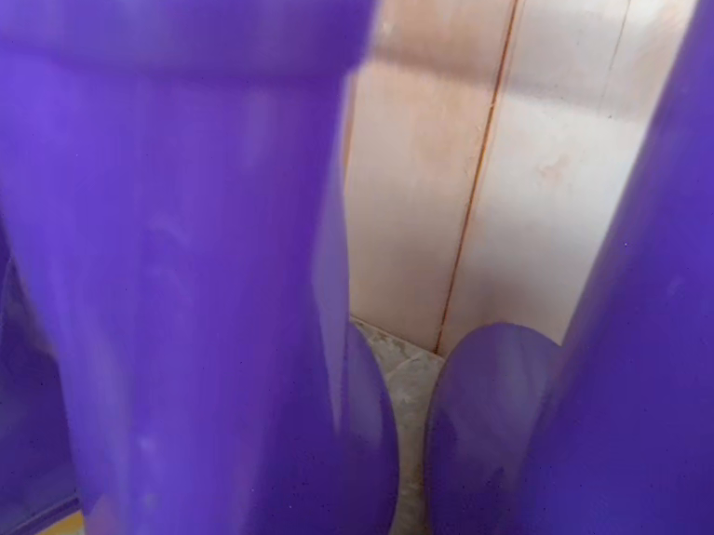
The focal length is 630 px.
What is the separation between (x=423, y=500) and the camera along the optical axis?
32.8 cm

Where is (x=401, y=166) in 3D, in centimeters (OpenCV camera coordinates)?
(2.3, -5.9, 39.2)

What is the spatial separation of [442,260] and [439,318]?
0.04 m

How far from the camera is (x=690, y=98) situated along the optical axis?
0.440 ft

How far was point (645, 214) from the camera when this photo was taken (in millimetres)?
144

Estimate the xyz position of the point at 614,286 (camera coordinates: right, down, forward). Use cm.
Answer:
(5.0, 0.2, 15.1)

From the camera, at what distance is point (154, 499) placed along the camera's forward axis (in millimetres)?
66

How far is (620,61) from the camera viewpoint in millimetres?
313

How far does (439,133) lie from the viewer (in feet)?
1.22

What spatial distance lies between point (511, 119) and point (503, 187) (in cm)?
3.7

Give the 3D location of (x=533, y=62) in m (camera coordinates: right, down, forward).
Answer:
(0.083, -0.096, 0.329)

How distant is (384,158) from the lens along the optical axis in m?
0.39

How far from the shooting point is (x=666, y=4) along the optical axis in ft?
0.96

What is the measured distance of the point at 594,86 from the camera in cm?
32.4
